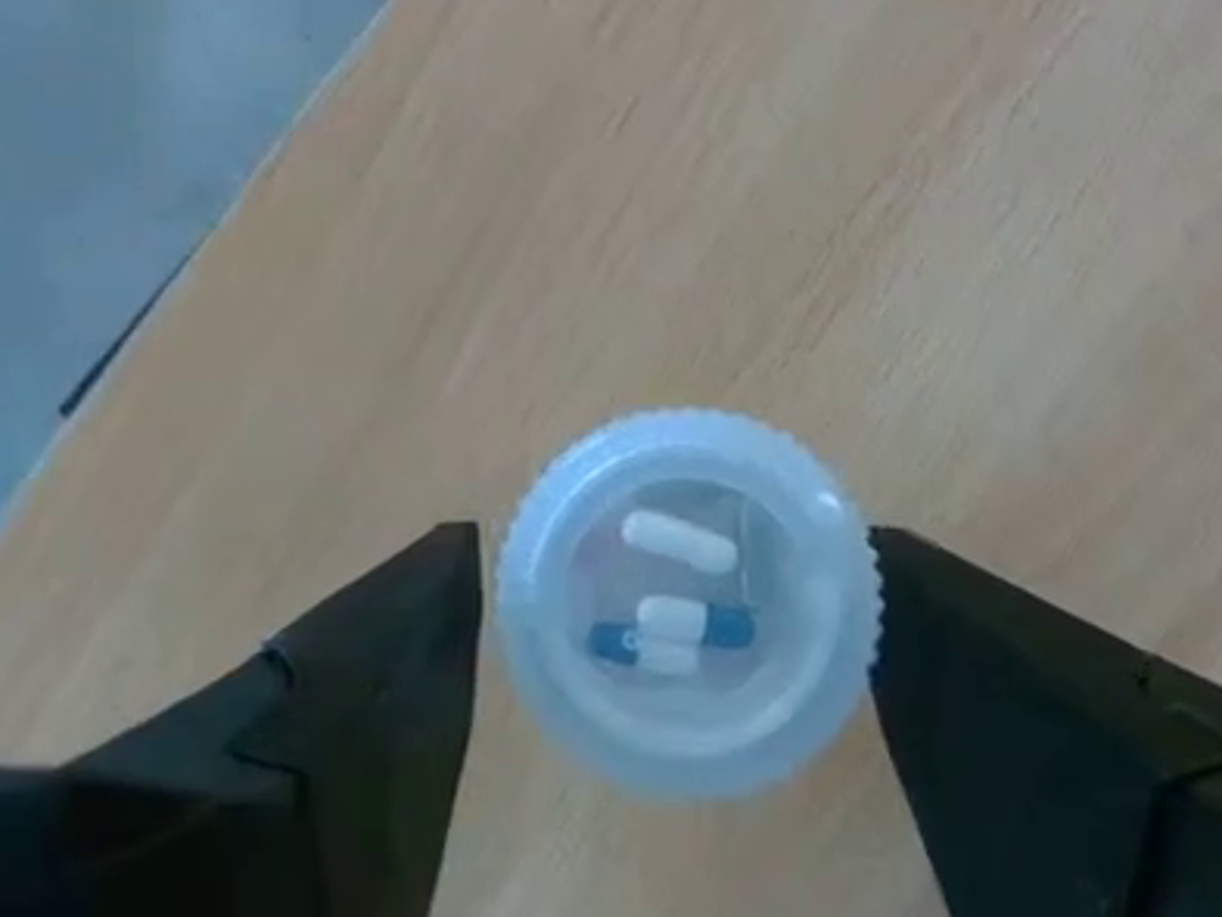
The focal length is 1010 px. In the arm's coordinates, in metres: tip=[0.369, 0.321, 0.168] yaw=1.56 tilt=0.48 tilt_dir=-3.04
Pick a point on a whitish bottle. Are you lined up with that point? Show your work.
Whitish bottle: at (685, 598)
Where the gripper would land: (691, 575)
Error right in the image ≈ -0.001 m
Error up in the image ≈ 0.000 m
Image right, in the arm's axes = (cos(yaw), sin(yaw)) = (cos(1.56), sin(1.56)) = (0.011, 1.000)
Image up, in the arm's axes = (-sin(yaw), cos(yaw)) = (-1.000, 0.011)
Move = error right * image right + error up * image up = -0.001 * (0.011, 1.000) + 0.000 * (-1.000, 0.011) = (0.000, -0.001) m
Goal = tip + move = (0.369, 0.321) + (0.000, -0.001) = (0.369, 0.320) m
Distance to move = sqrt(0.000^2 + (-0.001)^2) = 0.001 m
Lined up (within 0.02 m)? 0.001 < 0.02, so yes
